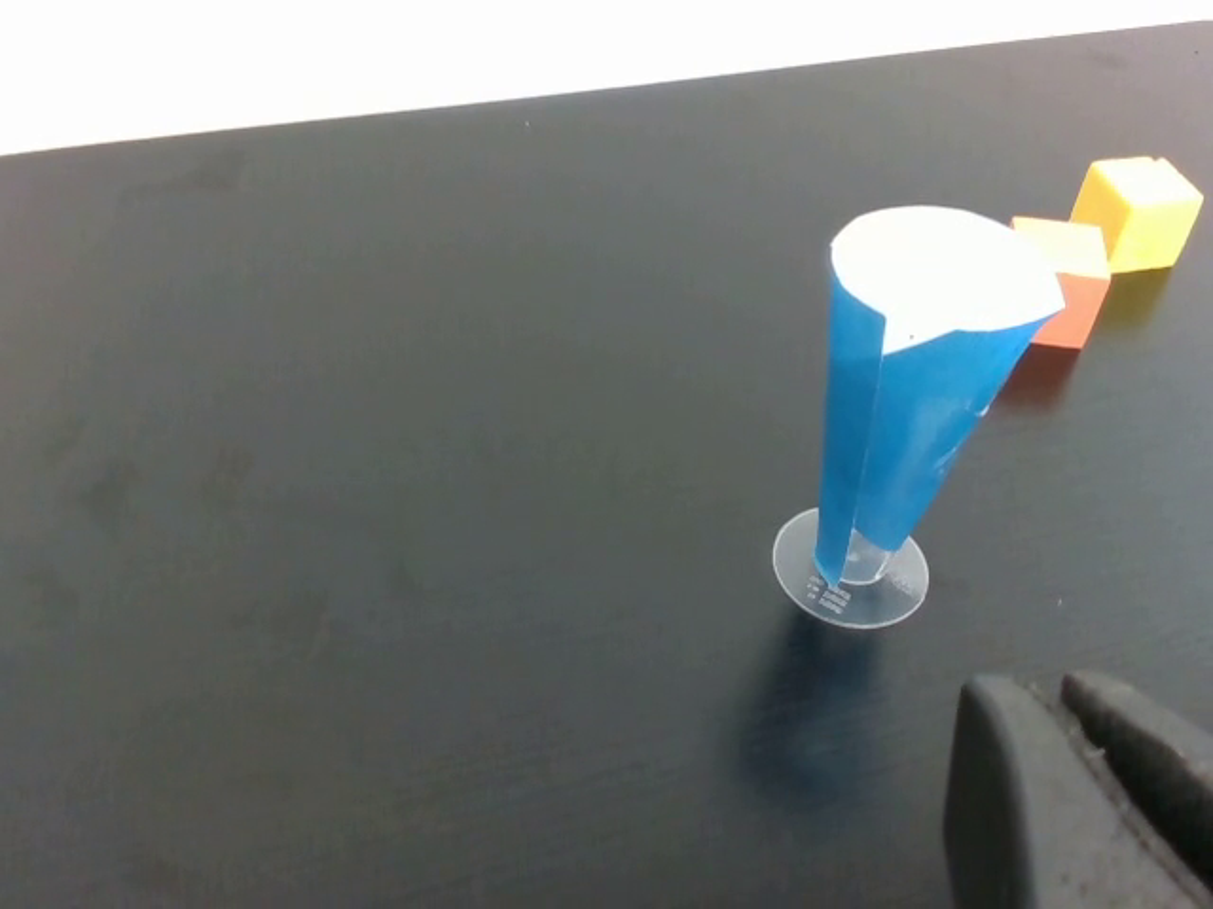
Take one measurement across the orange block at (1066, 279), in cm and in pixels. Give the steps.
Physical size: about 5.1 cm
Edges: (1056, 223), (1079, 347)
Size in the image = sqrt((1079 - 1056)^2 + (347 - 223)^2) = 126 px
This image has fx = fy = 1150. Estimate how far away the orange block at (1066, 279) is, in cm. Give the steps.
Distance from the camera = focal length * physical size / size in the image = 1150 * 5.1 / 126 = 46.5 cm
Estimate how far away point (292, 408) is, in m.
0.434
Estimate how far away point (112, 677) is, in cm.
34.6
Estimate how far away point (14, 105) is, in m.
0.572
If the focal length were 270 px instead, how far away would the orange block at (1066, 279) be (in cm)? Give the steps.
Distance from the camera = focal length * physical size / size in the image = 270 * 5.1 / 126 = 10.9 cm
